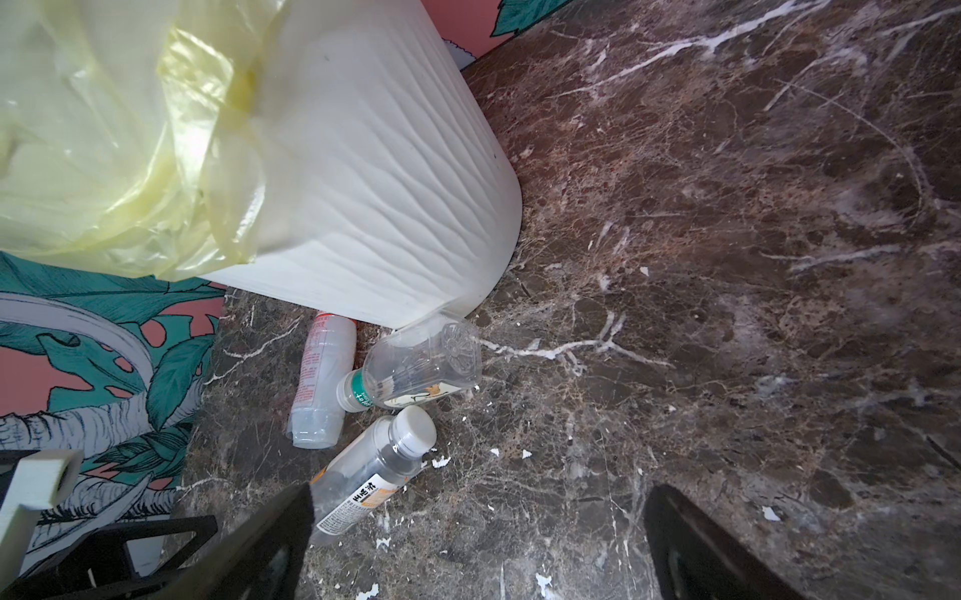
Let me know the depth of the bottle at (378, 463). Report lengths in millimeters. Answer: 280
Lateral offset direction of the bottle at (378, 463) relative to the TCP: left or right? Answer: left
